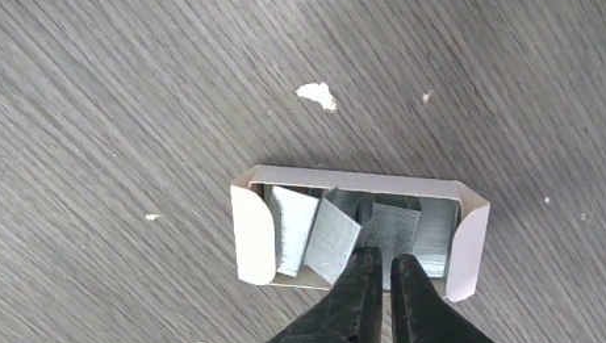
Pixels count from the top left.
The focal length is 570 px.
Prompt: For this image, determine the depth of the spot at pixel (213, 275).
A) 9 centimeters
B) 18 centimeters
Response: B

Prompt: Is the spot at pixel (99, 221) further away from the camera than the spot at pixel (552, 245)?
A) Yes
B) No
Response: A

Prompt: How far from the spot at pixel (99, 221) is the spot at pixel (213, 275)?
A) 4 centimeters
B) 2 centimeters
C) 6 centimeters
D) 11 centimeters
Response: A

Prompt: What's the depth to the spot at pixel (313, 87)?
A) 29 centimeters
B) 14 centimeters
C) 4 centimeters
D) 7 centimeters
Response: B

